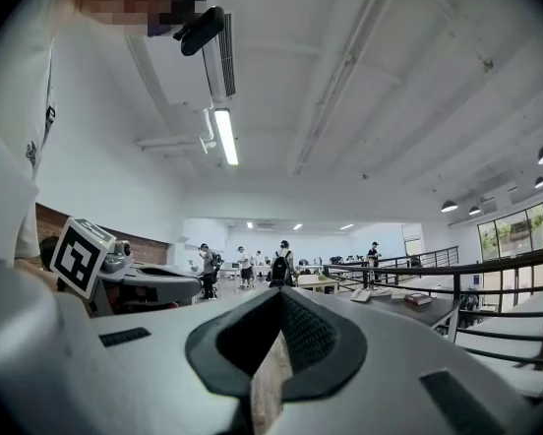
What's the depth to the spot at x=345, y=205?
Roughly 3.98 m
Can you estimate how far the spot at x=305, y=145 is from the spot at x=318, y=239?
Roughly 4.37 m
Quick one: depth of the spot at x=211, y=279?
Roughly 3.91 m
In three-dimensional space, how far apart are the spot at x=345, y=205 and the spot at x=181, y=148?
Roughly 4.15 m
Of the spot at x=407, y=138 and the spot at x=318, y=239, which sits deeper in the scene?
The spot at x=318, y=239
